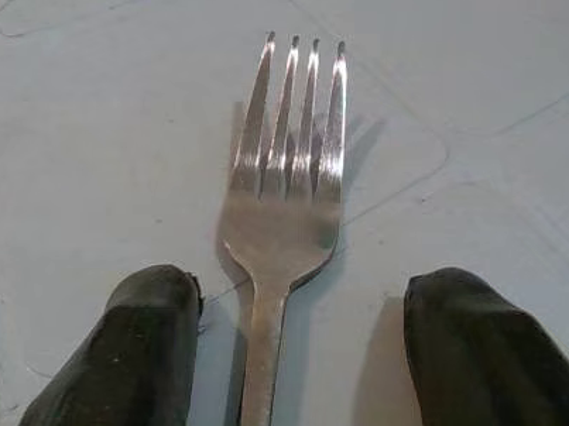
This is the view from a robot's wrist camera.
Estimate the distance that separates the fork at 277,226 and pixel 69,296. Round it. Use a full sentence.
The fork at 277,226 and pixel 69,296 are 2 inches apart.

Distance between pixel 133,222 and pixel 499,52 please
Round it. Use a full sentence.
Pixel 133,222 and pixel 499,52 sit about 5 inches from each other.

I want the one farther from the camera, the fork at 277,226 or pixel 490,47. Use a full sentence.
Of the two, the fork at 277,226 and pixel 490,47, the farther is pixel 490,47.

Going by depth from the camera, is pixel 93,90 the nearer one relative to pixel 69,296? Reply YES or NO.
NO.

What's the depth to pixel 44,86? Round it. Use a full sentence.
Seen from the camera, pixel 44,86 lies at a depth of 6 inches.

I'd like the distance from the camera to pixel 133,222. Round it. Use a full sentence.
The depth of pixel 133,222 is 5 inches.

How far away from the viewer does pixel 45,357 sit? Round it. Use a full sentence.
The distance between the camera and pixel 45,357 comes out to 4 inches.

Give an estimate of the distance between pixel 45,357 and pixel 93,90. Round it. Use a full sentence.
In the real scene, pixel 45,357 and pixel 93,90 are separated by 3 inches, point to point.

